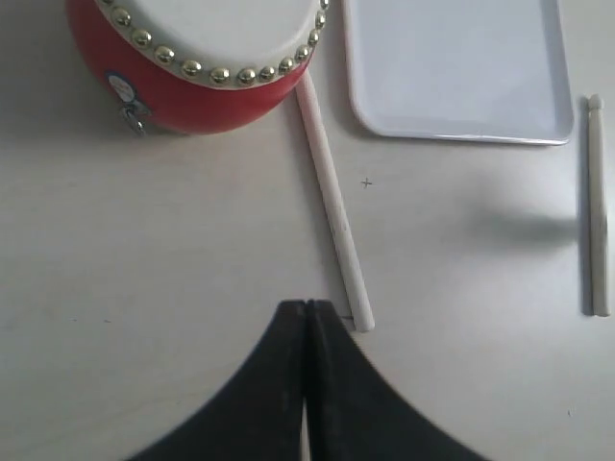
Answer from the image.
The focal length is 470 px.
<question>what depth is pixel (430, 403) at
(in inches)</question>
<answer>The depth is 14.7 in.</answer>
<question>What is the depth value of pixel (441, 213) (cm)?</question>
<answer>Roughly 40.3 cm.</answer>
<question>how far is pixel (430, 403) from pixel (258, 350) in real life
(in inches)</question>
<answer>Roughly 12.9 in in a straight line.</answer>
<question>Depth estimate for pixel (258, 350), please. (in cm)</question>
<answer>Close to 9.0 cm.</answer>
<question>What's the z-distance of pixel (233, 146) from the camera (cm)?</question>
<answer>33.3 cm from the camera.</answer>
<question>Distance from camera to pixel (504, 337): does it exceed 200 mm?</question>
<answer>Yes.</answer>
